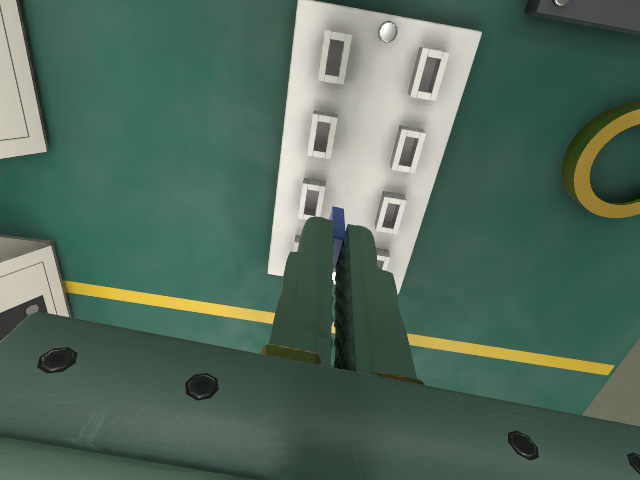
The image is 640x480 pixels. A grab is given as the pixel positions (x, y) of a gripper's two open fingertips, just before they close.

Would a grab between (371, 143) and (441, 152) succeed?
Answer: Yes

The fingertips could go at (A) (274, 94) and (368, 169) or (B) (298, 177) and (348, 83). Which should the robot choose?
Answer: A

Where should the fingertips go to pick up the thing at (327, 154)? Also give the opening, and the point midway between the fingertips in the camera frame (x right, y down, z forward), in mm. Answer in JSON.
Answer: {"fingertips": [[288, 127], [356, 139]], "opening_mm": 36, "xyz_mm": [1, -54, 198]}

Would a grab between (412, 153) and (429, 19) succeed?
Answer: No

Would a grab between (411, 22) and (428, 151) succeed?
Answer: No

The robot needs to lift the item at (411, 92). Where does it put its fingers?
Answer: [[389, 68], [464, 78]]

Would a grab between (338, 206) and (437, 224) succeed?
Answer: Yes

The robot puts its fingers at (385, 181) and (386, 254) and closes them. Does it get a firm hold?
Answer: No

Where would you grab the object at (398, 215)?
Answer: [[358, 202], [420, 217]]

